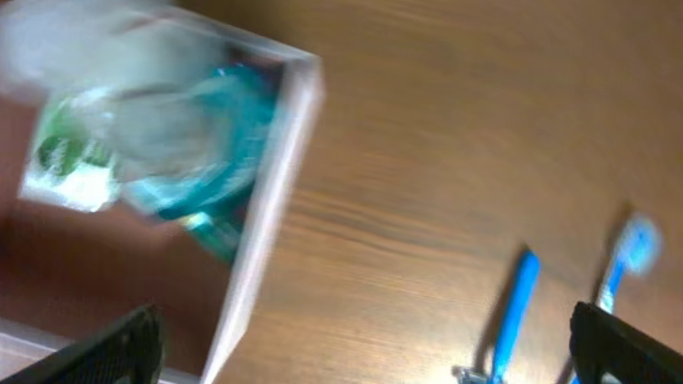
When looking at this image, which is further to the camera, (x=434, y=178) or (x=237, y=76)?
(x=434, y=178)

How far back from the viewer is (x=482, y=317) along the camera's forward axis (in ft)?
1.011

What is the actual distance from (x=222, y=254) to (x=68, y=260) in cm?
11.5

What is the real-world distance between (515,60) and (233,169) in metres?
0.237

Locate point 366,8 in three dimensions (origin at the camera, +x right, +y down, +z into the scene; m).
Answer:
(0.019, -0.140, 0.301)

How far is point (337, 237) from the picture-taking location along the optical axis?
1.006 feet

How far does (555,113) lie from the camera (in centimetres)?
30.2

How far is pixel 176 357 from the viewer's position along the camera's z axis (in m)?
0.242

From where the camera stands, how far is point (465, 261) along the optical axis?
307 mm

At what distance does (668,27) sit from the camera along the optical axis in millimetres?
300

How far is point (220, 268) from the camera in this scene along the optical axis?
30.6 centimetres

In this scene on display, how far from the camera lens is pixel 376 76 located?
0.303 metres

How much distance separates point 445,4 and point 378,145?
12.0 centimetres

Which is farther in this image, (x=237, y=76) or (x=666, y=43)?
(x=666, y=43)

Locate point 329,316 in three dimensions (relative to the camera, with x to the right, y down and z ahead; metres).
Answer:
(-0.009, 0.095, 0.309)

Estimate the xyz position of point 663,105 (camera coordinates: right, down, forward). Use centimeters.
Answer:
(25.4, -6.8, 30.2)

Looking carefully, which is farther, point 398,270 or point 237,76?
point 398,270

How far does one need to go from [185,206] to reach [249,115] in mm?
49

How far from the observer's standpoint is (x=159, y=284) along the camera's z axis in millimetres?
307

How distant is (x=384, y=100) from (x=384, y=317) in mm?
165

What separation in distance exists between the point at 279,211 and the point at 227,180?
0.413 ft
